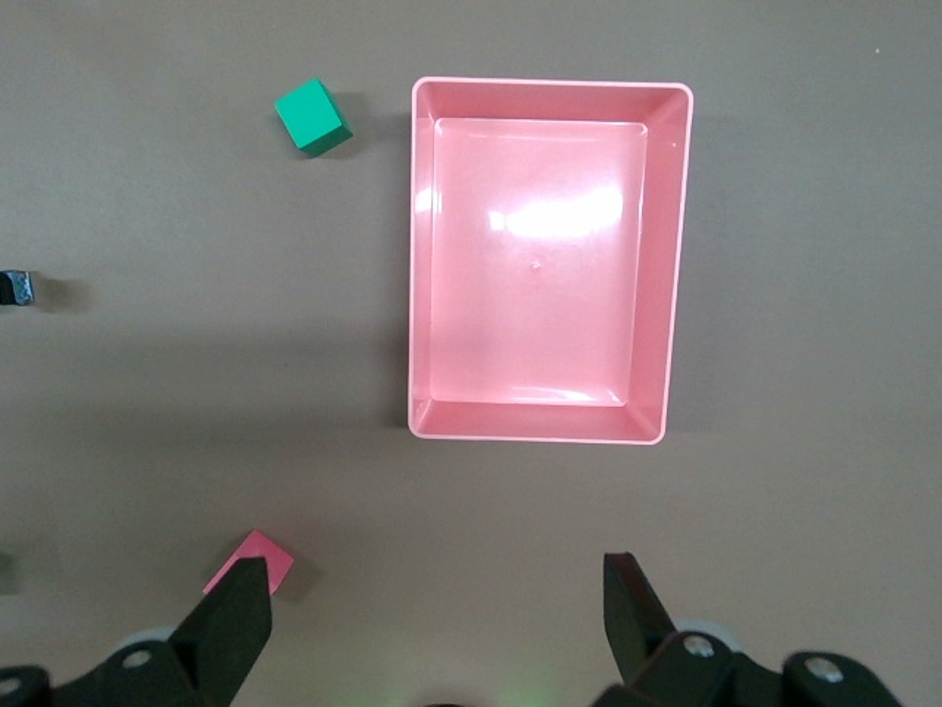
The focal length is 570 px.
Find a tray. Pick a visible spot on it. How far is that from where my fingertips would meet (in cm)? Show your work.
Where the fingertips would meet: at (437, 563), depth ~ 16.4 cm
Tray: at (429, 264), depth ~ 59.4 cm
Forward = object depth - fingertip depth = 59.4 - 16.4 = 43.0 cm
Right of the fingertips ~ -3.7 cm
Down from the fingertips ~ -15.5 cm
Distance = sqrt(forward**2 + right**2 + down**2) = sqrt(43.0**2 + (-3.7)**2 + (-15.5)**2) = 45.9 cm
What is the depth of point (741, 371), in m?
0.62
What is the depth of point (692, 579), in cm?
66.6
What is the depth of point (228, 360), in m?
0.63
